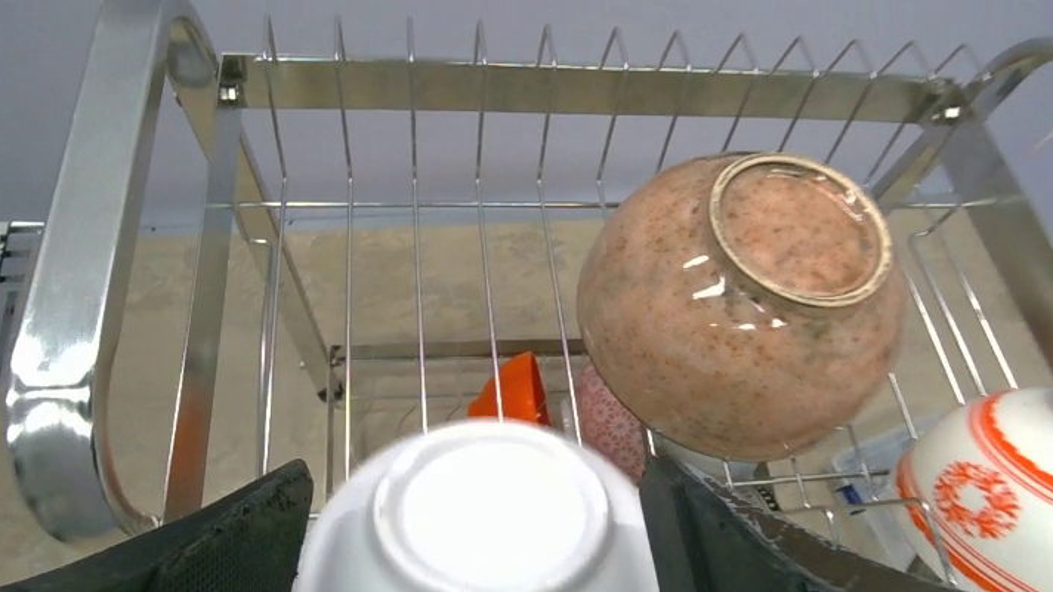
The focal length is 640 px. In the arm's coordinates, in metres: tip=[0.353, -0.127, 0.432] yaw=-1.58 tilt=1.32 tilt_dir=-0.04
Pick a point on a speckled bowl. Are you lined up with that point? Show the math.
Speckled bowl: at (744, 295)
Where the gripper would land if it went straight down: (484, 482)
Gap right in the picture: about 0.082 m
Gap up in the picture: about 0.068 m
Picture right, in the arm's axes = (cos(yaw), sin(yaw)) = (cos(-1.58), sin(-1.58)) = (-0.009, -1.000)
Picture up, in the arm's axes = (-sin(yaw), cos(yaw)) = (1.000, -0.009)
Move = gap right * picture right + gap up * picture up = 0.082 * (-0.009, -1.000) + 0.068 * (1.000, -0.009) = (0.067, -0.083) m
Target = tip + move = (0.353, -0.127) + (0.067, -0.083) = (0.420, -0.210) m
Distance to move = sqrt(0.067^2 + (-0.083)^2) = 0.107 m
Lined up (within 0.02 m)? 0.107 >= 0.02, so no
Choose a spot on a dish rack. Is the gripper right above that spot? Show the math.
Dish rack: at (928, 110)
Where the gripper would land if it went straight down: (484, 482)
Gap right in the picture: about 0.235 m
Gap up in the picture: about 0.228 m
Picture right, in the arm's axes = (cos(yaw), sin(yaw)) = (cos(-1.58), sin(-1.58)) = (-0.009, -1.000)
Picture up, in the arm's axes = (-sin(yaw), cos(yaw)) = (1.000, -0.009)
Move = gap right * picture right + gap up * picture up = 0.235 * (-0.009, -1.000) + 0.228 * (1.000, -0.009) = (0.226, -0.237) m
Target = tip + move = (0.353, -0.127) + (0.226, -0.237) = (0.579, -0.364) m
Distance to move = sqrt(0.226^2 + (-0.237)^2) = 0.327 m
Lined up (within 0.02 m)? 0.327 >= 0.02, so no
